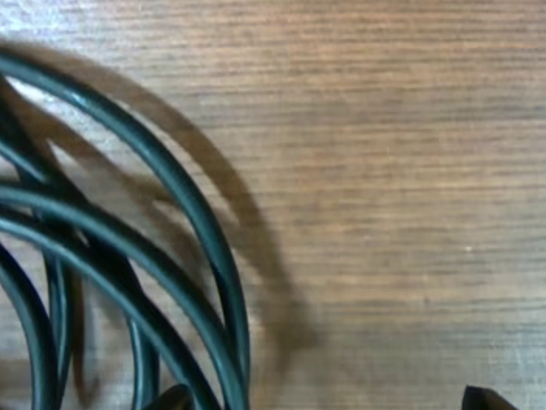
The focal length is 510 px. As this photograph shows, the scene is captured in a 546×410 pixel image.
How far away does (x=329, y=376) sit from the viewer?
5.34 inches

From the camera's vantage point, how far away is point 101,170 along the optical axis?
0.128 metres

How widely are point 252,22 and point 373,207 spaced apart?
51mm

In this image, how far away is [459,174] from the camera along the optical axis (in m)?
0.117

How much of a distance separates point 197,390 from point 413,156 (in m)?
0.073

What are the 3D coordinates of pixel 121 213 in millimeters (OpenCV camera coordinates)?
(-37, 2, 131)

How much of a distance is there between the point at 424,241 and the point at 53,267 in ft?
0.306

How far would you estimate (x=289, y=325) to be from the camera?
133 mm

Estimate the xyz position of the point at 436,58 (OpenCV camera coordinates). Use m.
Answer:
(0.037, -0.033, 0.112)

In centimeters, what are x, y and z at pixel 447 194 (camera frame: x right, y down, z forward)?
(4.3, -0.2, 11.9)

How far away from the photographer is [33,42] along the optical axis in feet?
0.402

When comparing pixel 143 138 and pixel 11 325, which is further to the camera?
pixel 11 325

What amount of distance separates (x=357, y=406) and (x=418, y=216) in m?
0.057

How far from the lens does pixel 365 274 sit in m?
0.127

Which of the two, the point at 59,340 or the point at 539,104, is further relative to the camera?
the point at 59,340

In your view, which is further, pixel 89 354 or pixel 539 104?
pixel 89 354

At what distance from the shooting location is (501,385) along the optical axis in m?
0.130

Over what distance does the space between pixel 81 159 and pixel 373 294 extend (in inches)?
3.13

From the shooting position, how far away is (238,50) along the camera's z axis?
117 millimetres

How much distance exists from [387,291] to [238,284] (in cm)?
3.8

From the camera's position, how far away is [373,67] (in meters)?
0.114
